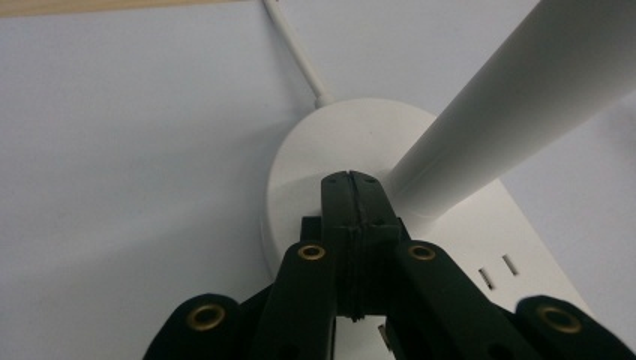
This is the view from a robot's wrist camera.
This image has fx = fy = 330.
What depth does the camera see the stem seen at (512, 113) at?

0.064 meters

what depth is point (32, 273) at

0.112 meters

How far into the scene is point (45, 314), counting from the camera?

0.108 meters

Find the distance between point (186, 78) and the camera.

0.161 meters

